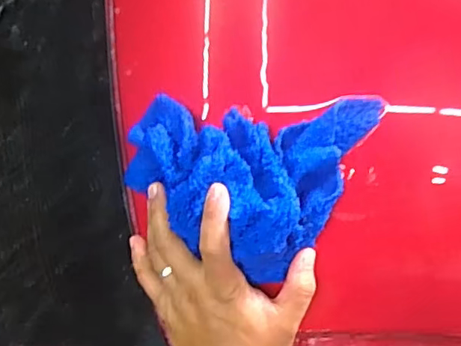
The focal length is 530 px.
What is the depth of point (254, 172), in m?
0.38
